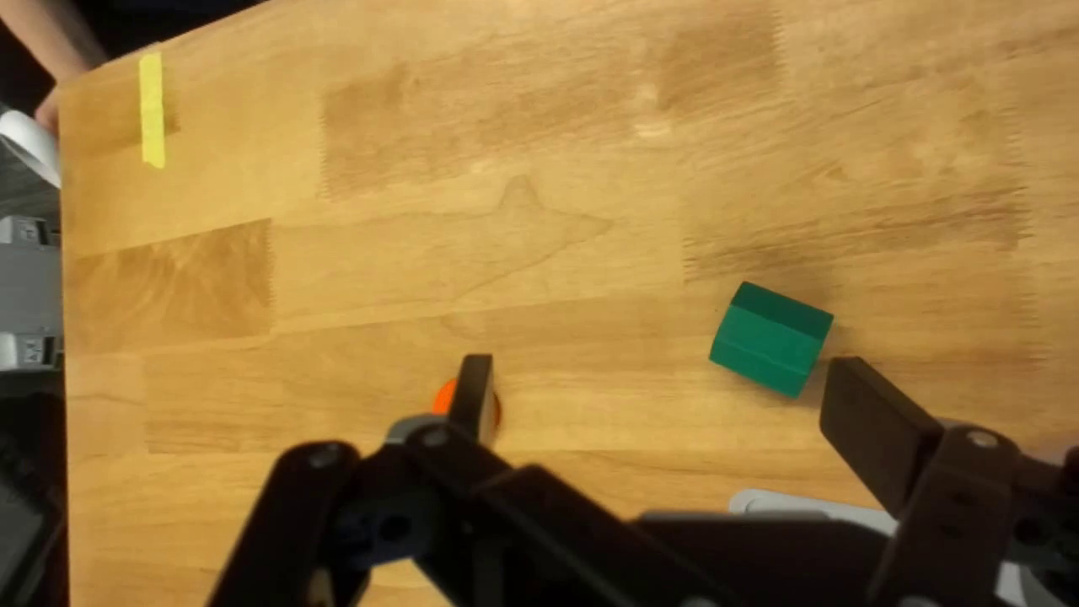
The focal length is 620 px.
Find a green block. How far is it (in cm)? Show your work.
Location: (770, 339)
Opposite edges: (752, 381), (787, 297)
Apparent size = √((787 - 752)² + (381 - 297)²) = 91 px
Physical size ≈ 3.7 cm
Depth = focal length · physical size / apparent size = 620 · 3.7 / 91 = 25.2 cm
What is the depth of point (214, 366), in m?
0.424
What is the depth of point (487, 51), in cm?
34.6
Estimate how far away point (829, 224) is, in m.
0.272
